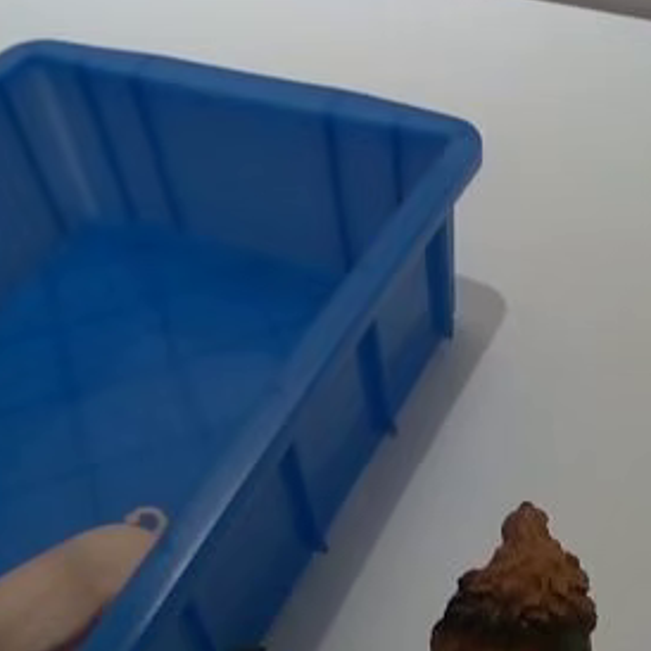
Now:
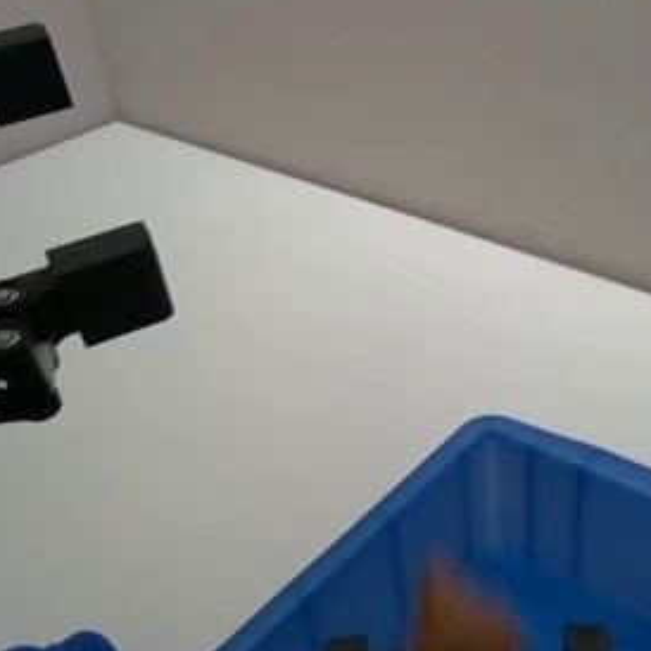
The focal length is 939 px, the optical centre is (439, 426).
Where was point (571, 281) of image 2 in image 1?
out of view
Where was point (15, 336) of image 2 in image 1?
out of view
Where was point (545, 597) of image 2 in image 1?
[147, 250]
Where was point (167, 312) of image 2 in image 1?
out of view
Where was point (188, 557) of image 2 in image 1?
out of view
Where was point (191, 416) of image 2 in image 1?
out of view
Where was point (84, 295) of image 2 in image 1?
out of view
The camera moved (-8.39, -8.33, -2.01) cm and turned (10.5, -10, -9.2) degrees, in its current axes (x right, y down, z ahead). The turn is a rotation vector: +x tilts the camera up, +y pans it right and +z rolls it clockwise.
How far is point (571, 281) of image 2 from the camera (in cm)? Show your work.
Match in image 1: out of view, so can't triangulate
Estimated depth ≈ 60.1 cm
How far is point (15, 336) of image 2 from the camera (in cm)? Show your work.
Match in image 1: out of view, so can't triangulate
Estimated depth ≈ 15.6 cm
